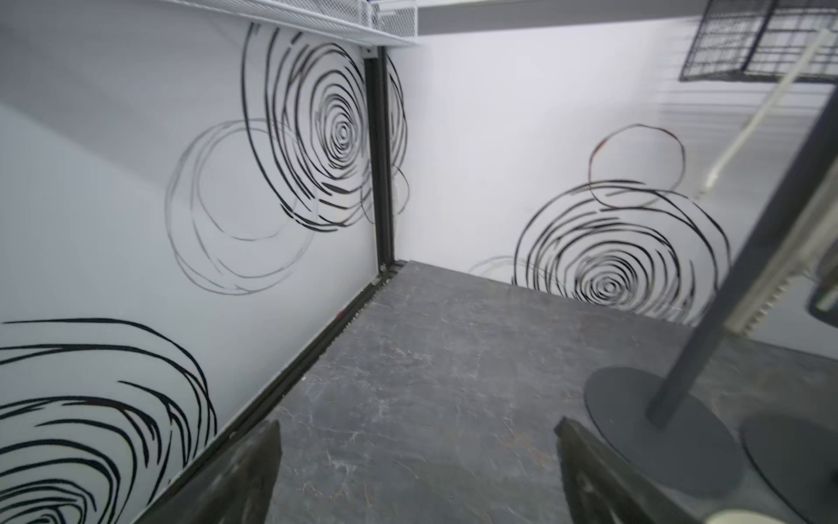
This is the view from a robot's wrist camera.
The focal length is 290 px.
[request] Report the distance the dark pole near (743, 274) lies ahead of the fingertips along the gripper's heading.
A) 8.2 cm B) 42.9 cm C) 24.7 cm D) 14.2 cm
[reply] D)
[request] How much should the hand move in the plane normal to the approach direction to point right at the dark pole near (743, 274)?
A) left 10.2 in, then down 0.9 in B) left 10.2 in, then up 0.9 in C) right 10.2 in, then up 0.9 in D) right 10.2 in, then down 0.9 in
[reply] D)
